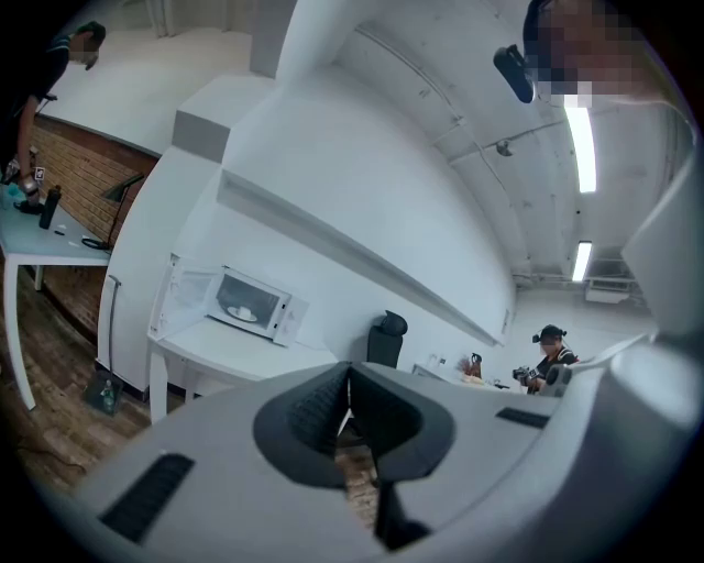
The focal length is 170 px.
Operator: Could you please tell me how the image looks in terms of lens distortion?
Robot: Strongly curved, with dark corners.
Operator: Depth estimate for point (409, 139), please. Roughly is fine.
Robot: The depth at point (409, 139) is 1.3 meters.
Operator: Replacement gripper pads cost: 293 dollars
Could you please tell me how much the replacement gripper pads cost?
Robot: The replacement gripper pads cost 293 dollars.
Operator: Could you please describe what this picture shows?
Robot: A fisheye view past a gripper's dark jaws shows a white-walled room with an open microwave on a white table, a black chair, and several people around the room, some near other tables.
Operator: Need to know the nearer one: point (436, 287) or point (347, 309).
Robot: When point (436, 287) and point (347, 309) are compared by distance to the camera, the closer is point (347, 309).
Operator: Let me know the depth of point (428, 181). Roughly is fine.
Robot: Point (428, 181) has a depth from the camera of 1.4 meters.
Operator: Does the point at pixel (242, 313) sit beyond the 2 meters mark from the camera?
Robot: no
